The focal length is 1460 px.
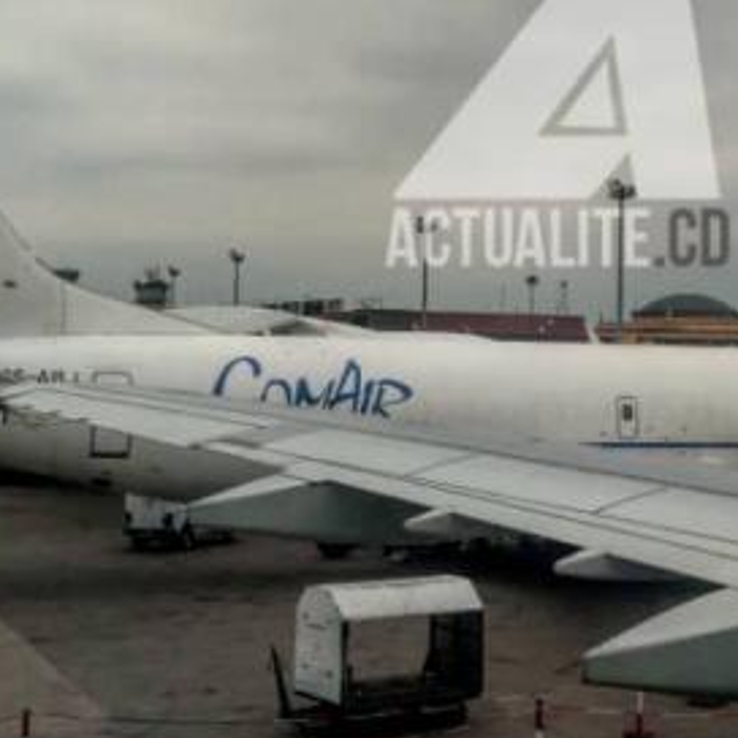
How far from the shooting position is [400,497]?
411 inches

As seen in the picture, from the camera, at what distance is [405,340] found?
29.0 meters

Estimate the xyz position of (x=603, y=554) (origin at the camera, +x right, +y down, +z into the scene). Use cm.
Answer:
(133, 105, 822)

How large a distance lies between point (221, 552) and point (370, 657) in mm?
10120

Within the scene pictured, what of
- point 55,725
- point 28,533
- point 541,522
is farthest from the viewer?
point 28,533

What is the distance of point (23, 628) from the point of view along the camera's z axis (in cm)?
2093

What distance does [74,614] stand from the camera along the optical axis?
21994 mm

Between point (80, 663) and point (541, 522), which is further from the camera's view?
point (80, 663)

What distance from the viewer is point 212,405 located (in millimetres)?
18029

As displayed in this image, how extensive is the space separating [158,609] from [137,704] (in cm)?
597

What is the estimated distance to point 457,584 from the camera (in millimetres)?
15777

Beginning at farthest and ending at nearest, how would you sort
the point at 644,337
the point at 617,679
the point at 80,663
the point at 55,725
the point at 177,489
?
the point at 644,337, the point at 177,489, the point at 80,663, the point at 55,725, the point at 617,679

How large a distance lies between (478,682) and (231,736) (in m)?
2.65

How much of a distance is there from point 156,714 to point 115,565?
1095cm

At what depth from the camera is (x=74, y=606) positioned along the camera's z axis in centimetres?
2268

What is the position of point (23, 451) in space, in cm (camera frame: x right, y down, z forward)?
(-613, 146, 2662)

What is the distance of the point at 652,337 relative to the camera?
2721 inches

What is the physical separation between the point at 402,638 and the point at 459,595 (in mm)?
4536

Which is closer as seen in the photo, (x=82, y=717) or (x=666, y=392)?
(x=82, y=717)

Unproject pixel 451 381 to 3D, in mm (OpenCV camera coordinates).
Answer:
(1545, 226, 26997)

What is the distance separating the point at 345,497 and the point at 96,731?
20.6 feet

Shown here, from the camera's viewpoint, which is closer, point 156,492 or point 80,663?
point 80,663

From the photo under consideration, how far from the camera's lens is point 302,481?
10.7 meters
